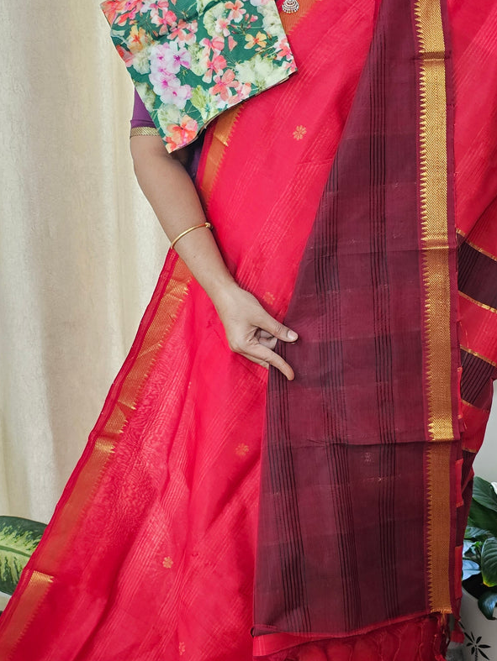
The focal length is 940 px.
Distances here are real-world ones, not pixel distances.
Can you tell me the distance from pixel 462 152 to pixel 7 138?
88cm

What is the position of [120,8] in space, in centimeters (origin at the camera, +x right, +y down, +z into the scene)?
(-17, -42, 123)

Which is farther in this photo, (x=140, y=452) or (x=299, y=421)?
(x=140, y=452)

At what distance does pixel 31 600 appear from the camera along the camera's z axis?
4.71 ft

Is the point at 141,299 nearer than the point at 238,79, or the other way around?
the point at 238,79

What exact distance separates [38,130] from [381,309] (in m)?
0.81

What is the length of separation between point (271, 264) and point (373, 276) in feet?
0.46

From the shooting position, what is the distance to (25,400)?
178 centimetres

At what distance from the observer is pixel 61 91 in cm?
166

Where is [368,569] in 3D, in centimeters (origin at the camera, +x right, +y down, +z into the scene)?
(15, 31, 121)

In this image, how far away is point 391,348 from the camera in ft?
3.77

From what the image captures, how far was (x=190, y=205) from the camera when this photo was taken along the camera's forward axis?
125 cm

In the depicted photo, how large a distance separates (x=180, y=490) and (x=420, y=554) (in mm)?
360

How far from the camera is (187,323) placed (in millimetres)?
1367

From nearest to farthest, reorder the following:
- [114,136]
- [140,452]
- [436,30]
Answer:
[436,30]
[140,452]
[114,136]

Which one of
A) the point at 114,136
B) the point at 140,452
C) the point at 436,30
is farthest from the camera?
the point at 114,136

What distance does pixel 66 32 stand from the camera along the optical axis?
1.63m

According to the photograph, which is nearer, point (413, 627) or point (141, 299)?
point (413, 627)

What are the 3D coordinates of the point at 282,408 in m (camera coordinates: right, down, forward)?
(0.04, 0.10, 1.18)

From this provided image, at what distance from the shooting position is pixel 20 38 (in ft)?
5.31

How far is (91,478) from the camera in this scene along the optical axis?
1437mm

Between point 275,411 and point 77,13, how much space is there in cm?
85

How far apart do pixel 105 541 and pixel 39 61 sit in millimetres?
821
